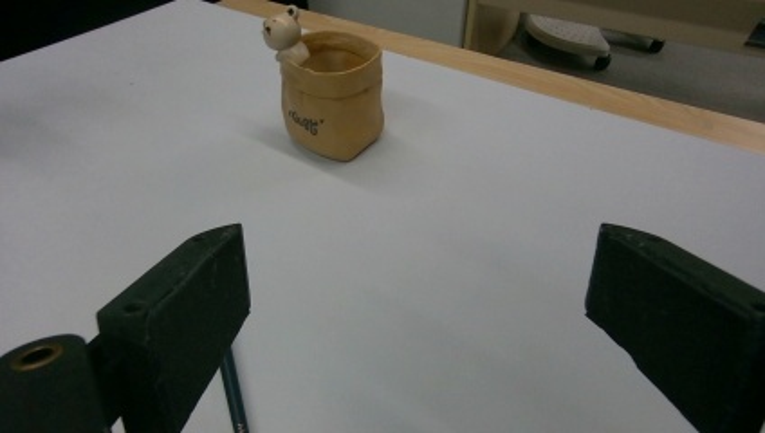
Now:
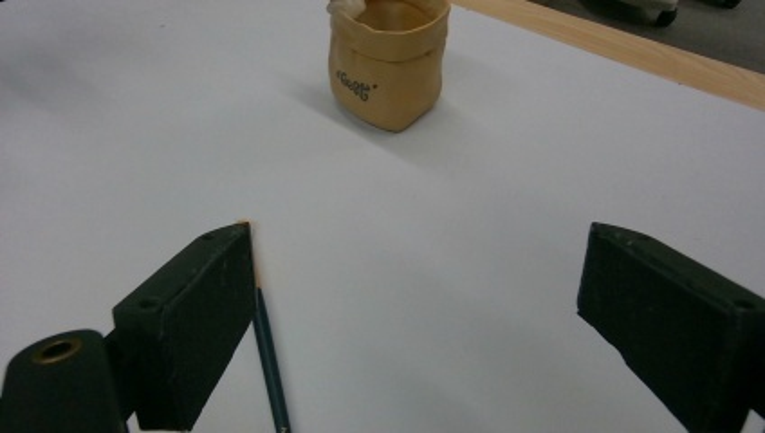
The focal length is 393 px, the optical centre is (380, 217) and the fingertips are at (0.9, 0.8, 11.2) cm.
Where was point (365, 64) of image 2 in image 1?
[311, 102]
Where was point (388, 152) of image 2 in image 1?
[340, 179]
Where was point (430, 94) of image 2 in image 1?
[372, 126]
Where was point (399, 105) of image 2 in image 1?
[345, 137]
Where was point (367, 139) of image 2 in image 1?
[319, 169]
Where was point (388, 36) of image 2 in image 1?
[329, 77]
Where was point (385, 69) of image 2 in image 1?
[329, 105]
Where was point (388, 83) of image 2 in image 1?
[333, 118]
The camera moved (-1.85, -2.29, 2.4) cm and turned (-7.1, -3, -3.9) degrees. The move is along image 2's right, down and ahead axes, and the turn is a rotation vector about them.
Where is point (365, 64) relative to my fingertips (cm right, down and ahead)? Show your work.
Match in image 1: (311, 102)
Lens distortion: small
With the camera's turn undone = (311, 102) rotated by (7.1, 3, 3.9) degrees = (339, 44)
Shift in x = 339 − 365 = -26 px
Pixels from centre = 339 − 380 = -41 px
Depth = (focal length × move right − pixels from centre × move ahead) / shift = (393 × (-1.85) − (-41) × 2.4) / (-26) = (-727.05 − (-98.4)) / (-26) = -628.65 / (-26) = 24.2 cm
Right of the camera = (x − centre x) × depth / focal length = (365 − 380) × 24.2 / 393 = -0.9 cm
Down from the camera = (y − centre y) × depth / focal length = (64 − 217) × 24.2 / 393 = -9.4 cm
Offset = (right, down, depth) − fingertips = (-0.9, -9.4, 24.2) − (0.9, 0.8, 11.2) = (-1.8, -10.2, 13.0) cm
Between the fingers? no
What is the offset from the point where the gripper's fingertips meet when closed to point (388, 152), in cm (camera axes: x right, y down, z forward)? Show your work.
Match in image 1: (340, 179)
Lens distortion: small
With the camera's turn undone = (340, 179) rotated by (7.1, 3, 3.9) degrees = (365, 127)
Shift in y = 127 − 152 = -25 px
Pixels from centre = 127 − 217 = -90 px
Depth = (focal length × move down − pixels from centre × move ahead) / shift = (393 × (-2.29) − (-90) × 2.4) / (-25) = (-899.97 − (-216)) / (-25) = -683.97 / (-25) = 27.4 cm
Right of the camera = (x − centre x) × depth / focal length = (388 − 380) × 27.4 / 393 = 0.6 cm
Down from the camera = (y − centre y) × depth / focal length = (152 − 217) × 27.4 / 393 = -4.5 cm
Offset = (right, down, depth) − fingertips = (0.6, -4.5, 27.4) − (0.9, 0.8, 11.2) = (-0.3, -5.3, 16.2) cm
Between the fingers? no
